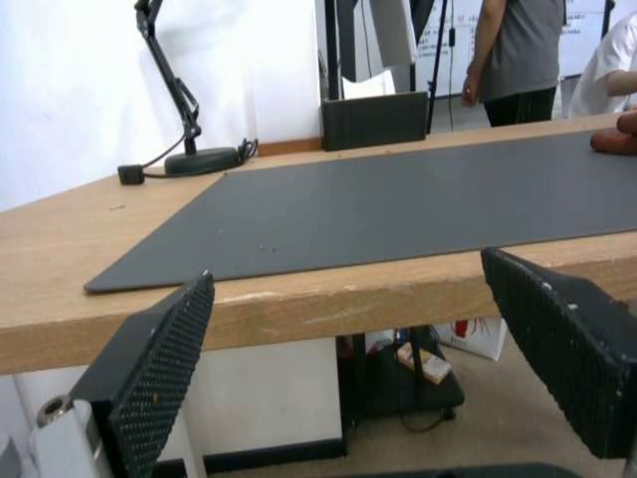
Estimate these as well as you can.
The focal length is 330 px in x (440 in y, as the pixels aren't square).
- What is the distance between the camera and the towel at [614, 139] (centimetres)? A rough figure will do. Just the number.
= 40
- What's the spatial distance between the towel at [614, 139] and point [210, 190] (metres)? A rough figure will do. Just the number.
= 0.54
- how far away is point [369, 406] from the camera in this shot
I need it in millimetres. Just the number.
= 1125
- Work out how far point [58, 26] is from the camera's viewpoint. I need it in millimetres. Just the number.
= 728
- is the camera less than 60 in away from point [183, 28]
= Yes
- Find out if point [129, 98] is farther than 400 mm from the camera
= Yes
